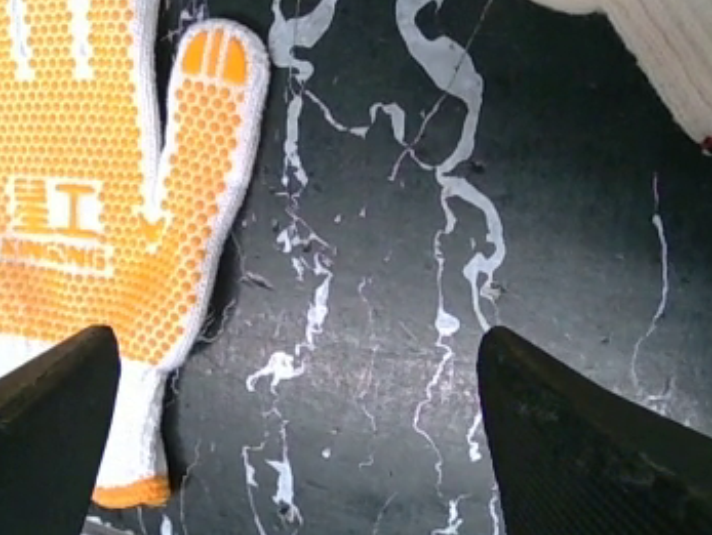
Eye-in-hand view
the spot at pixel column 265, row 218/the spot at pixel column 651, row 37 farther from lens = The spot at pixel column 265, row 218
the spot at pixel column 224, row 294 range from camera = 256 mm
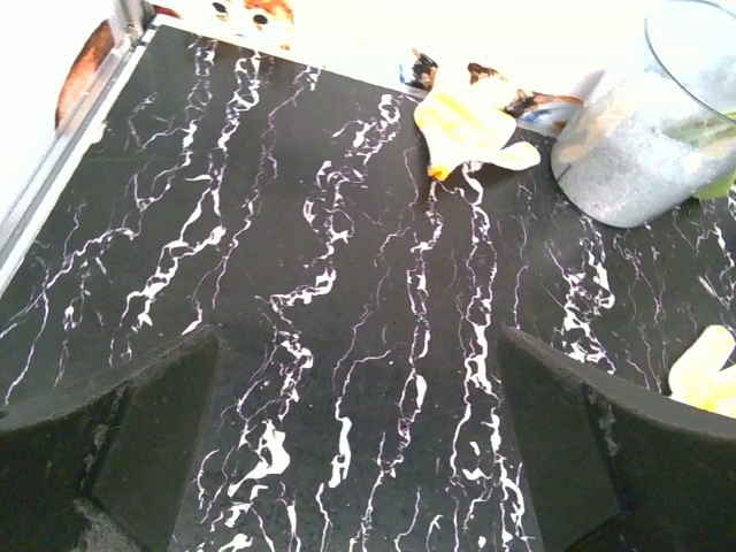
the spot at pixel column 44, row 449/the spot at pixel column 481, row 160 farther from lens = The spot at pixel column 481, row 160
the spot at pixel column 370, row 119 range from camera = 500 mm
